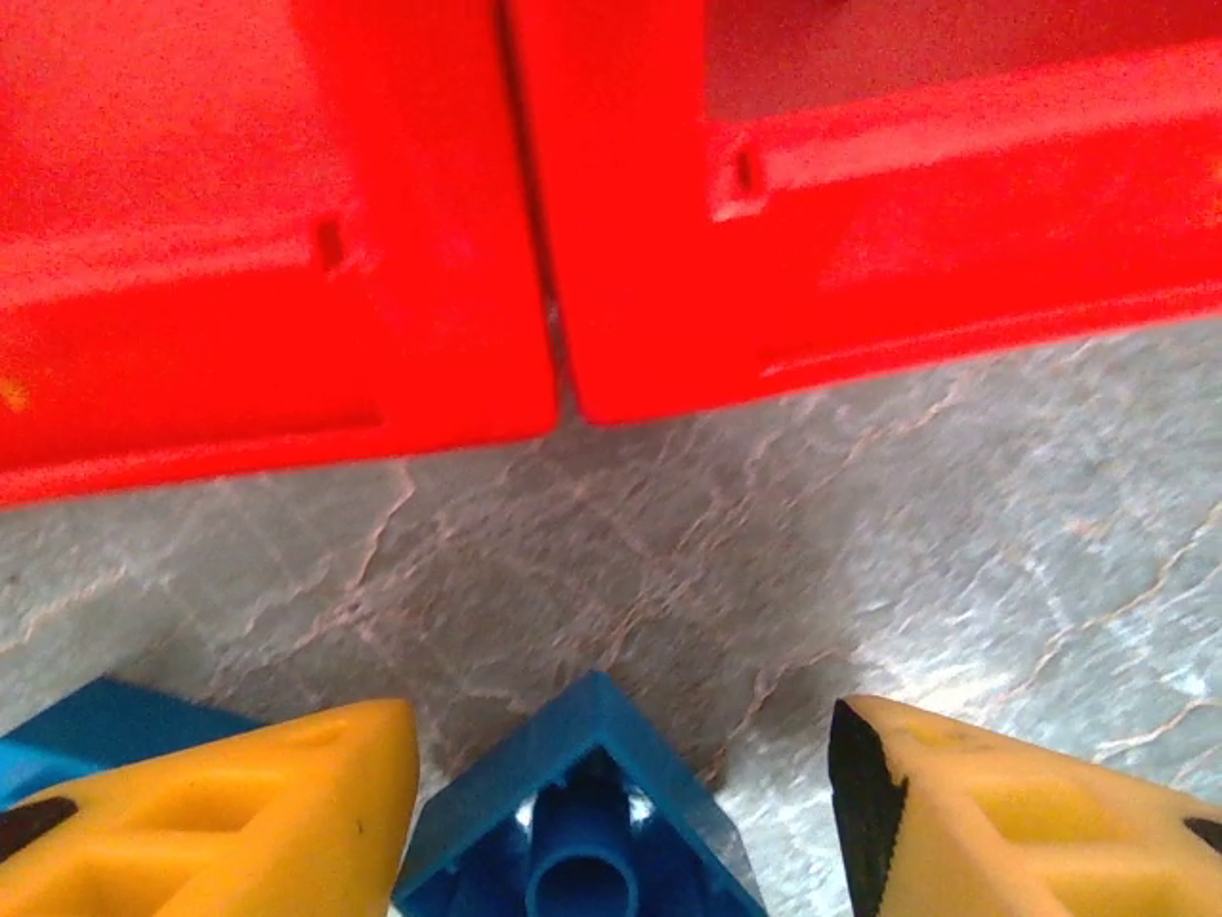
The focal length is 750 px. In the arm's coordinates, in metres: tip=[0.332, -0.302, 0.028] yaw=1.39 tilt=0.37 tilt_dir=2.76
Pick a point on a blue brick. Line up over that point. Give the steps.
Blue brick: at (573, 831)
Going straight down, the gripper lands at: (611, 738)
Gap right in the picture ≈ -0.005 m
Gap up in the picture ≈ -0.006 m
Picture right, in the arm's axes = (cos(yaw), sin(yaw)) = (cos(1.39), sin(1.39)) = (0.180, 0.984)
Picture up, in the arm's axes = (-sin(yaw), cos(yaw)) = (-0.984, 0.180)
Move = gap right * picture right + gap up * picture up = -0.005 * (0.180, 0.984) + (-0.006) * (-0.984, 0.180) = (0.005, -0.006) m
Goal = tip + move = (0.332, -0.302) + (0.005, -0.006) = (0.337, -0.308) m
Distance to move = sqrt(0.005^2 + (-0.006)^2) = 0.008 m
Lined up to begin with (within 0.02 m)? 0.008 < 0.02, so yes
